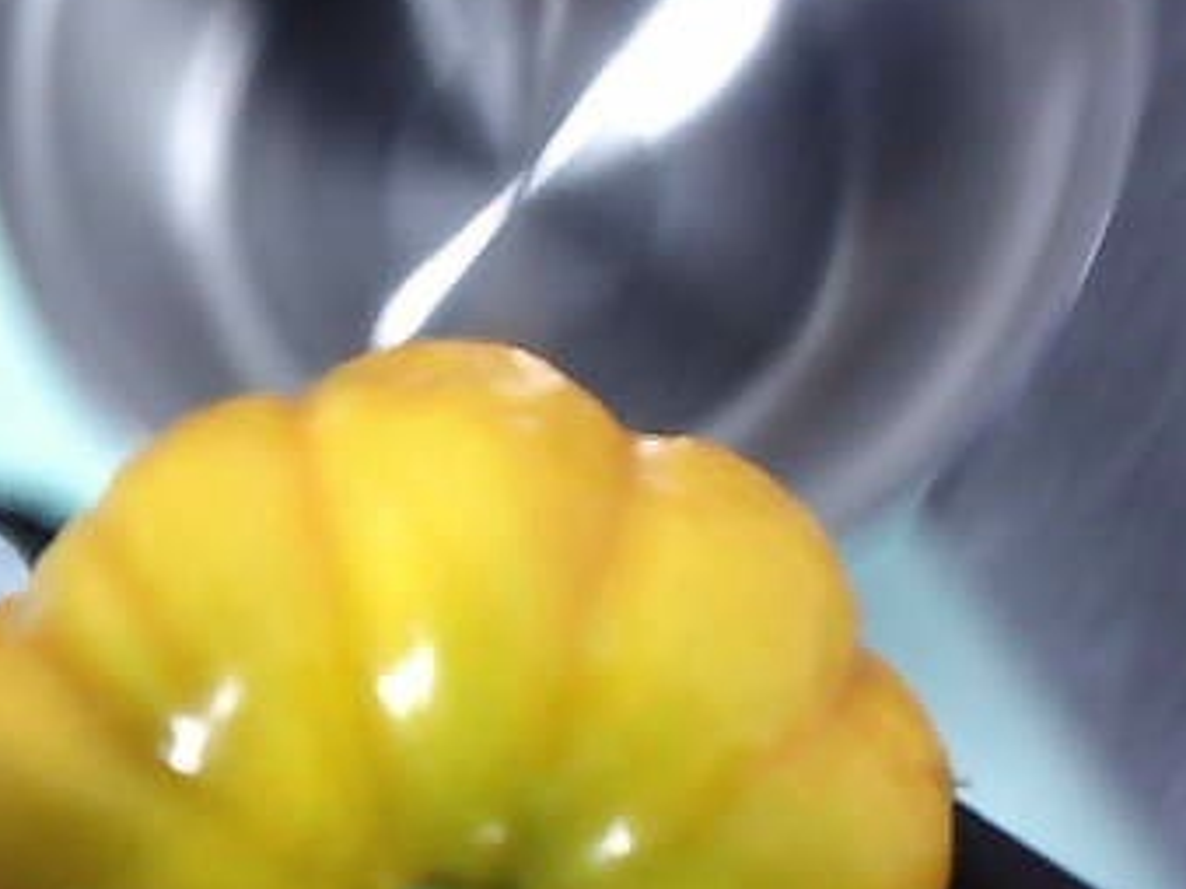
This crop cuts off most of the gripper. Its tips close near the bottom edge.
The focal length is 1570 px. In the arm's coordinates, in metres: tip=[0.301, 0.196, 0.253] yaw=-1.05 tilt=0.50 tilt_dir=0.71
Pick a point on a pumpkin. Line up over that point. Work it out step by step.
Pumpkin: pixel (414, 852)
Spot straight below the gripper: (418, 853)
Gap right in the image ≈ 0.002 m
Gap up in the image ≈ 0.003 m
Image right, in the arm's axes = (cos(yaw), sin(yaw)) = (cos(-1.05), sin(-1.05)) = (0.498, -0.867)
Image up, in the arm's axes = (-sin(yaw), cos(yaw)) = (0.867, 0.498)
Move = gap right × image right + gap up × image up = 0.002 × (0.498, -0.867) + 0.003 × (0.867, 0.498) = (0.004, 0.000) m
New position = tip + move = (0.301, 0.196) + (0.004, 0.000) = (0.305, 0.196) m
Distance to move = √(0.004² + 0.000²) = 0.004 m
Lined up before moving (within 0.02 m)? 0.004 < 0.02, so yes
